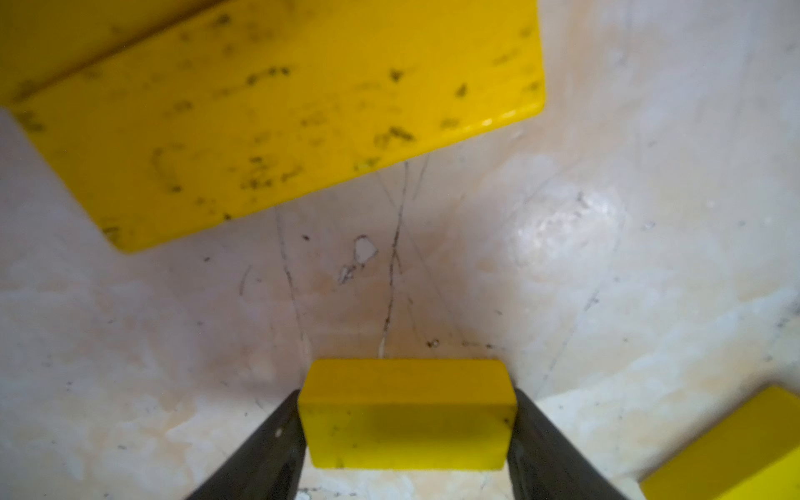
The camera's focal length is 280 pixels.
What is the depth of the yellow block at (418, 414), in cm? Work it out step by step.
True size ≈ 6.1 cm
Edge pixels: (299, 414), (515, 415)
Size in pixels = √((515 − 299)² + (415 − 414)²) = 216 px
Distance = focal length × true size ÷ size in pixels = 280 × 6.1 ÷ 216 = 7.9 cm
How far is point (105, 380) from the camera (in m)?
0.096
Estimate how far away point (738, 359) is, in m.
0.088
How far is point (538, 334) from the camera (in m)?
0.085
